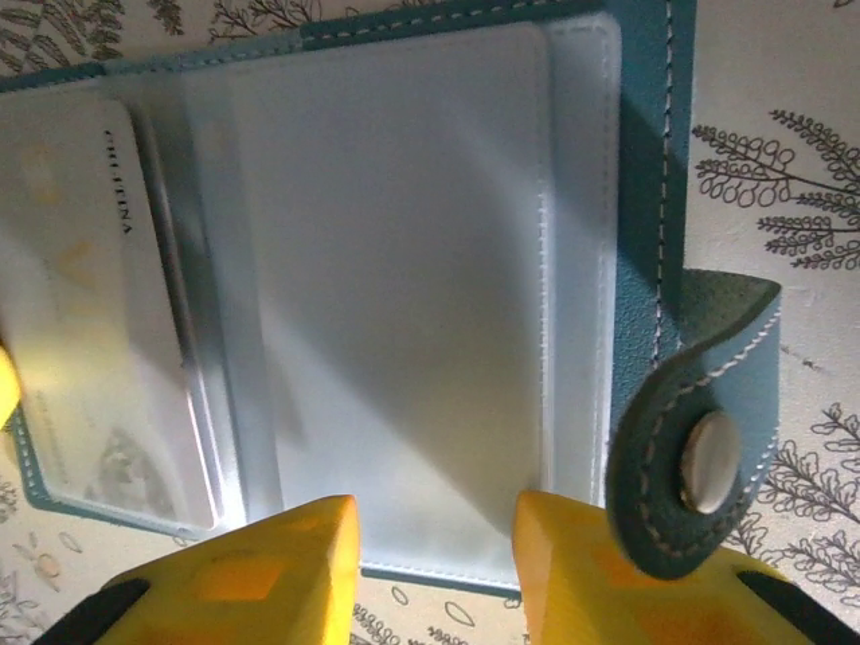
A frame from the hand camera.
Would nudging the pale credit card @ (88, 329) leftward in the camera's view give it more room from the teal wallet?
yes

Looking at the front of a transparency of this image, is the teal wallet on the left or right of the pale credit card @ (88, 329)?
right

